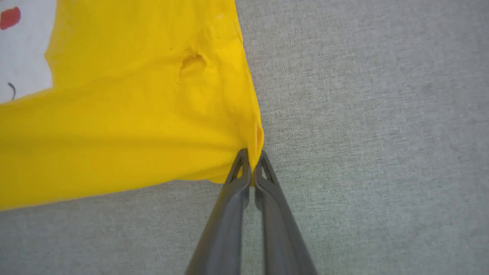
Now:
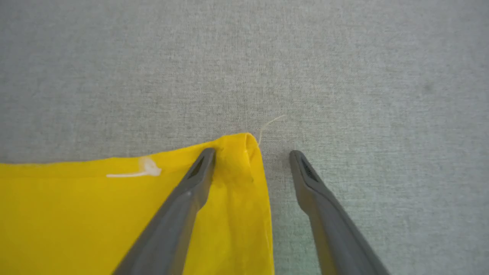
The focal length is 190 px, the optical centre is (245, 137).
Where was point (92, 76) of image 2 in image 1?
out of view
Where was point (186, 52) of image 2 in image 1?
out of view
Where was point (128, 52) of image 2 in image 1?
out of view
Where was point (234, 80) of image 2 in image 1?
out of view
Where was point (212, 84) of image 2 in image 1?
out of view
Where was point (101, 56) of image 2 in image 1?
out of view
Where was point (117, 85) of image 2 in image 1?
out of view
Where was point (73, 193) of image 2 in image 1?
out of view
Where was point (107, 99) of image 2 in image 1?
out of view
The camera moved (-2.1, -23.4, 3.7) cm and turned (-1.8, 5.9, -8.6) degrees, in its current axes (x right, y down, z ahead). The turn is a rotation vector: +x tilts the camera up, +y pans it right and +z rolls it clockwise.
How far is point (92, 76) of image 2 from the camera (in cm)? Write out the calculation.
Same point in image 1: out of view, so can't triangulate
Depth ≈ 11.3 cm
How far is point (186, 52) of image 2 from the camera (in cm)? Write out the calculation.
Same point in image 1: out of view, so can't triangulate
Depth ≈ 11.9 cm
